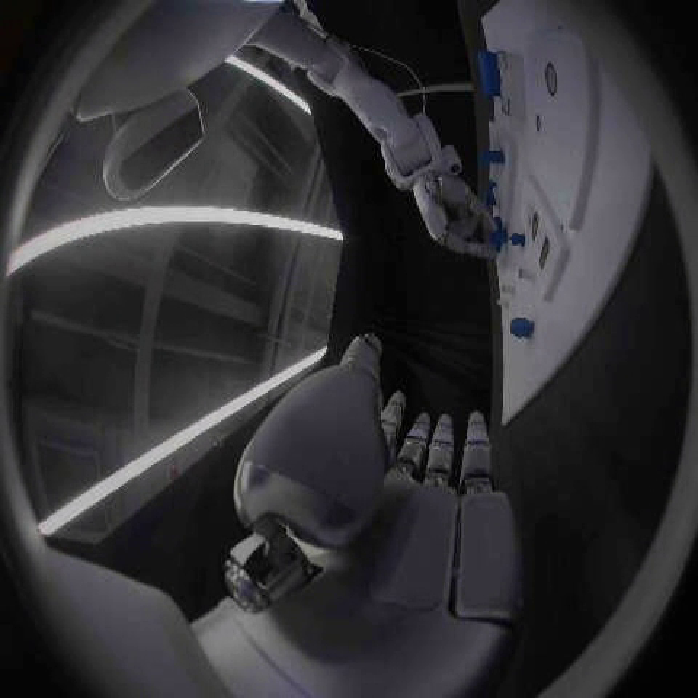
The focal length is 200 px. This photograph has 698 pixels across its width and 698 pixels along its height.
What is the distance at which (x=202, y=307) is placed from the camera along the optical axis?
171.1cm

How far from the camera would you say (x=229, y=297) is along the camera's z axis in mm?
1934

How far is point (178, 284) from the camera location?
1.460 meters

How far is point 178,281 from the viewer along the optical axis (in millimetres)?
1454
